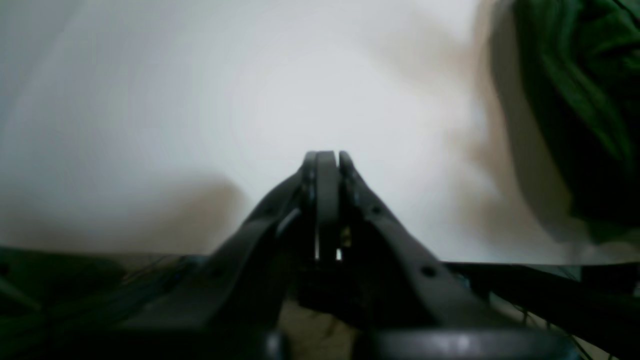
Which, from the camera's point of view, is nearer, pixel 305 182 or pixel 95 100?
pixel 305 182

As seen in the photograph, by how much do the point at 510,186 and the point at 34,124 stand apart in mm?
335

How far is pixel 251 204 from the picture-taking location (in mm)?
176

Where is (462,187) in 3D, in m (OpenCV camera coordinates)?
(0.085, 0.003, 0.167)

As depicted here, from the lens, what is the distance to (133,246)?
17.8 cm

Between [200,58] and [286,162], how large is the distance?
0.331 feet

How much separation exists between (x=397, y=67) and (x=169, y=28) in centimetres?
16.9

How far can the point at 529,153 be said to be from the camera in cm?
16.7

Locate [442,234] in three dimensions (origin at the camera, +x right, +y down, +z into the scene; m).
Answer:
(0.071, 0.031, 0.164)

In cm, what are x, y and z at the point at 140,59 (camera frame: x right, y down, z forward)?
(-13.6, -9.0, 19.8)

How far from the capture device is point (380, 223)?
0.254 ft

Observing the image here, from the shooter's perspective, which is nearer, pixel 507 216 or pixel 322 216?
pixel 322 216

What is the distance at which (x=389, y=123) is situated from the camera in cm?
17.6

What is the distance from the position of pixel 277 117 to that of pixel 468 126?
0.123m

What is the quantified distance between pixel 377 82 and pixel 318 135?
53 millimetres

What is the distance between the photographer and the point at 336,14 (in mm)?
190

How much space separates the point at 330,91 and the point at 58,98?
0.668 feet

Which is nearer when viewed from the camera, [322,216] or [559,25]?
[322,216]

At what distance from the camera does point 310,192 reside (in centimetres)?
9.8

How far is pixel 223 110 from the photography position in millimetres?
187

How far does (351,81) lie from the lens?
0.598 ft
